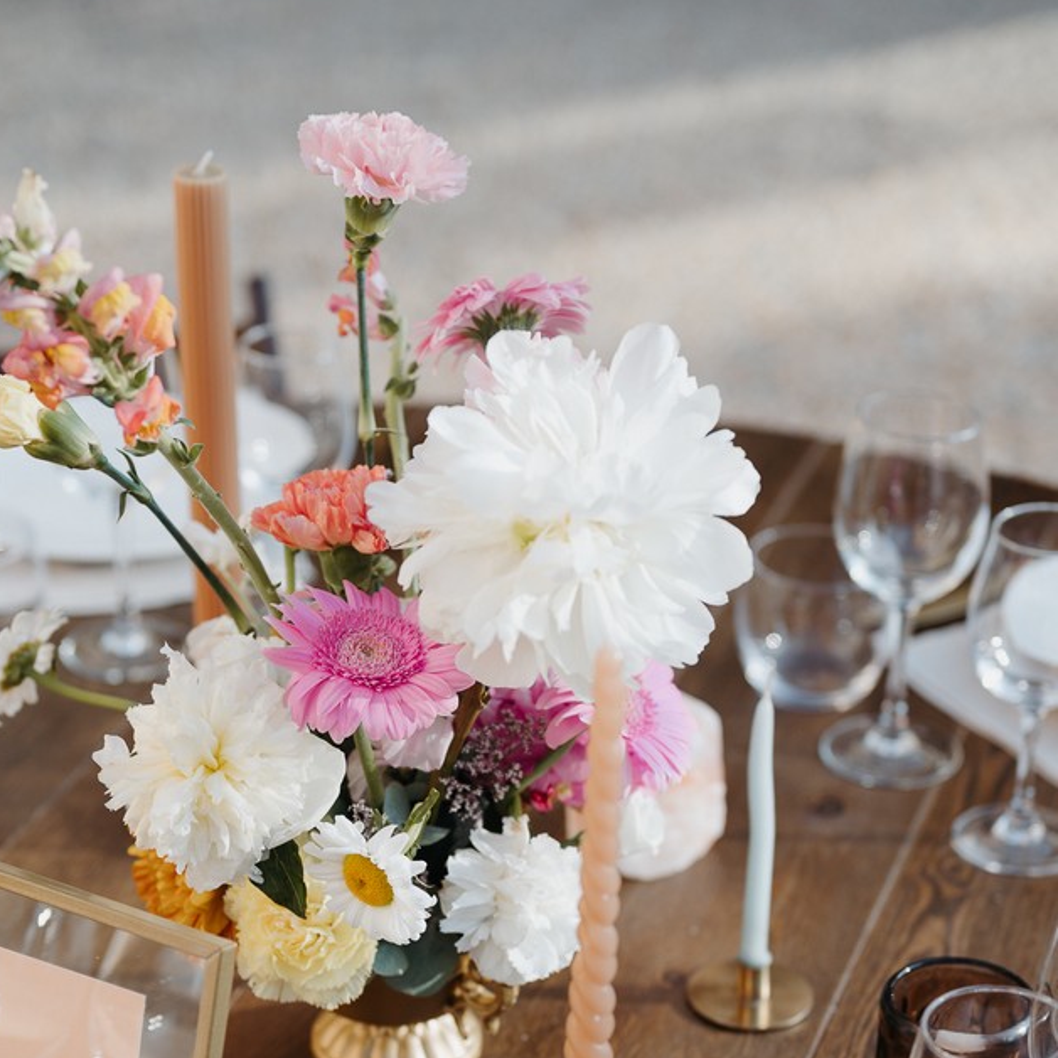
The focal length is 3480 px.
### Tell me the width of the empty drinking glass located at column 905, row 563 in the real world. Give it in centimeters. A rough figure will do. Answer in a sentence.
A grasp on the empty drinking glass located at column 905, row 563 requires a jaw opening of about 7 centimeters.

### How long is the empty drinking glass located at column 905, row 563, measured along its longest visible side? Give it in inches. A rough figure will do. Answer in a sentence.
A ruler laid along the empty drinking glass located at column 905, row 563 would read about 8 inches.

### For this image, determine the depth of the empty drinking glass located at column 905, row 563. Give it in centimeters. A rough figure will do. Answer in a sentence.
The camera sees the empty drinking glass located at column 905, row 563 at a depth of 185 centimeters.

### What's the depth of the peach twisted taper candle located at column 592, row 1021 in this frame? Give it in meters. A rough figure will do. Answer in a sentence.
The peach twisted taper candle located at column 592, row 1021 appears at a camera distance of 1.32 meters.

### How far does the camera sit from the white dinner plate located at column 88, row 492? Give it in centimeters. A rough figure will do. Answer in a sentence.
In this image, the depth of the white dinner plate located at column 88, row 492 is roughly 207 centimeters.

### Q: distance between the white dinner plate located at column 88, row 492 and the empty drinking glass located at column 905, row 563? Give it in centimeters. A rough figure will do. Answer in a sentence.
Measured in 3D, the distance from the white dinner plate located at column 88, row 492 to the empty drinking glass located at column 905, row 563 is 51 centimeters.

